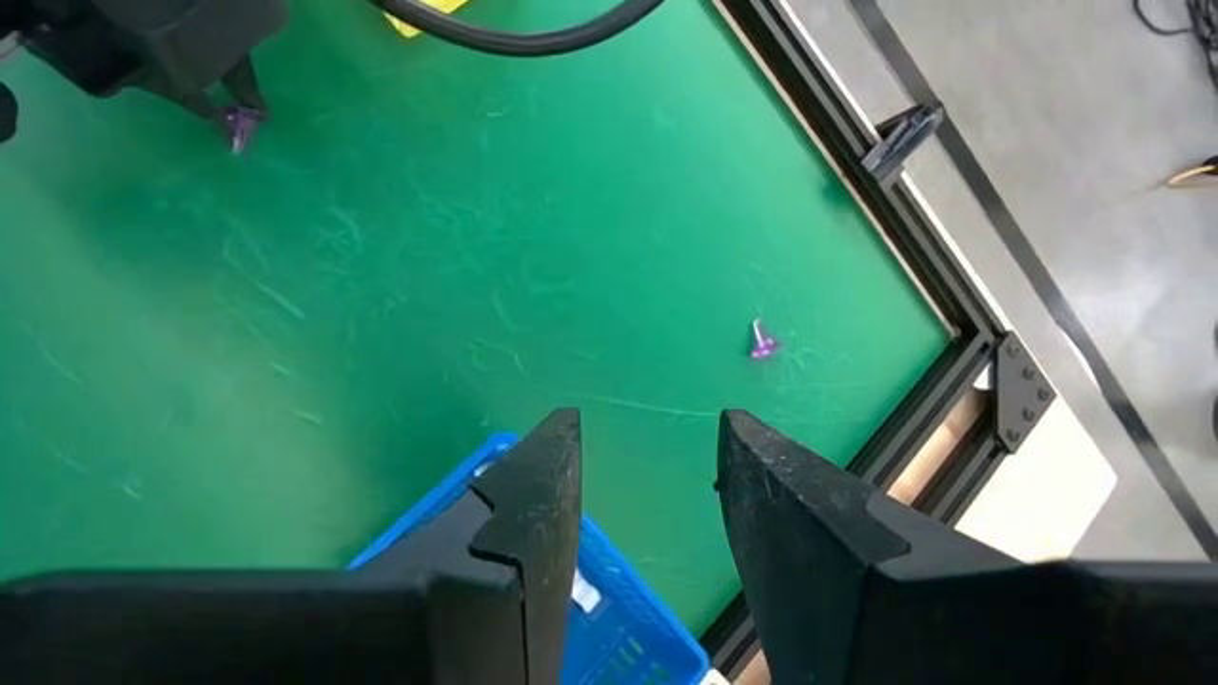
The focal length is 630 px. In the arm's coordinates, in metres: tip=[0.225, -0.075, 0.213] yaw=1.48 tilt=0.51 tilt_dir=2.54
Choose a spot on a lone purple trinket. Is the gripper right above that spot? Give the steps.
Lone purple trinket: at (764, 343)
Going straight down, the gripper lands at: (515, 407)
Gap right in the image ≈ 0.149 m
Gap up in the image ≈ 0.038 m
Image right, in the arm's axes = (cos(yaw), sin(yaw)) = (cos(1.48), sin(1.48)) = (0.091, 0.996)
Image up, in the arm's axes = (-sin(yaw), cos(yaw)) = (-0.996, 0.091)
Move = gap right × image right + gap up × image up = 0.149 × (0.091, 0.996) + 0.038 × (-0.996, 0.091) = (-0.024, 0.152) m
Goal = tip + move = (0.225, -0.075) + (-0.024, 0.152) = (0.201, 0.077) m
Length of the move = √((-0.024)² + 0.152²) = 0.154 m
Lined up (within 0.02 m)? 0.154 ≥ 0.02, so no
